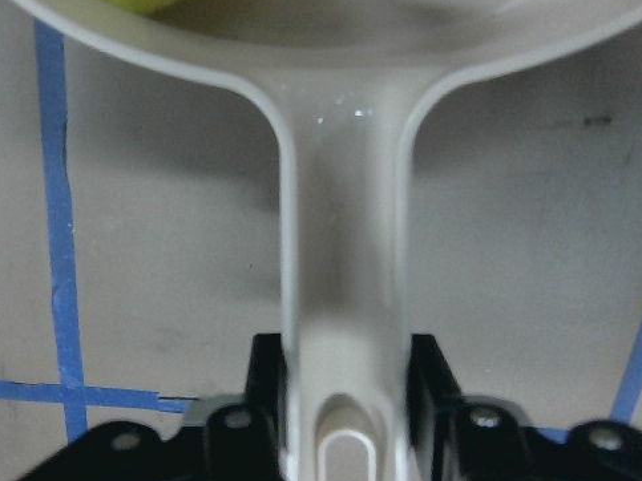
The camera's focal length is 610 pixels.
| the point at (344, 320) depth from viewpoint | 15.2 cm |
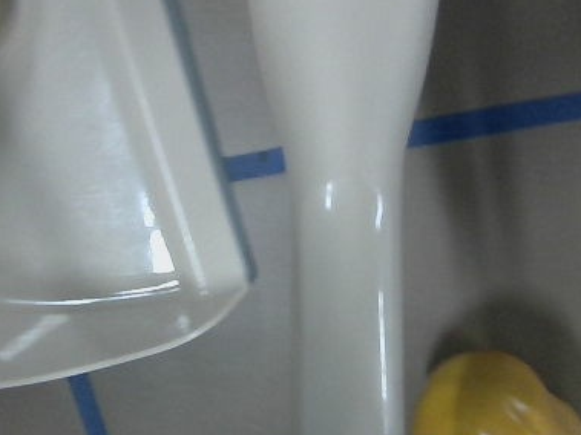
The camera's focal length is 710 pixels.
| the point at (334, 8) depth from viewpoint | 13.2 cm |
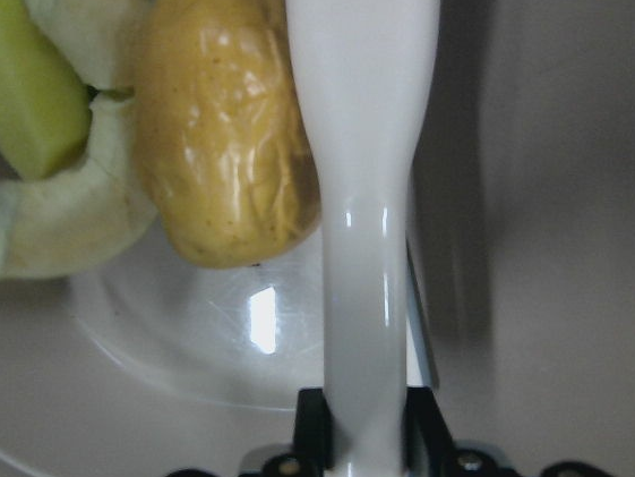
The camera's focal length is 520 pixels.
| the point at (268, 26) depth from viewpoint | 14.1 cm |
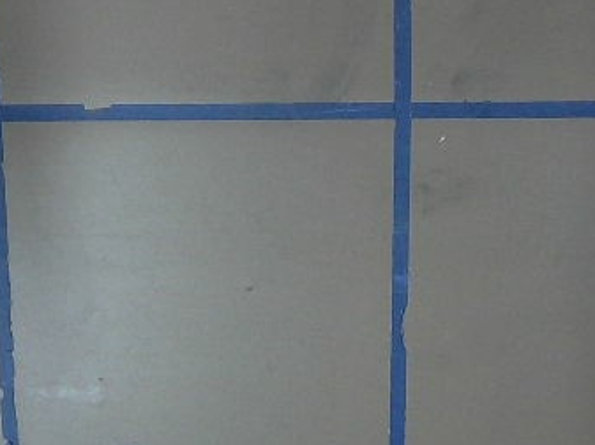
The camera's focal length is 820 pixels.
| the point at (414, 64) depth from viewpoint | 47.6 cm |
